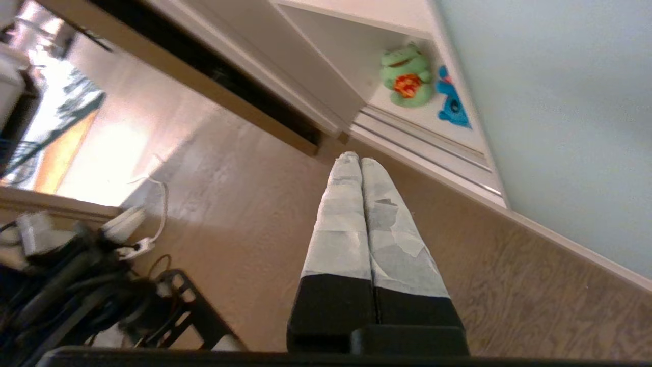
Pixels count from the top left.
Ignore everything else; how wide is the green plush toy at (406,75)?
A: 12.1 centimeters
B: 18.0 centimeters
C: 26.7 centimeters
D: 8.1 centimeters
A: 12.1 centimeters
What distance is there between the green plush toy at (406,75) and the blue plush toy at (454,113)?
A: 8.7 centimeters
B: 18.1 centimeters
B: 18.1 centimeters
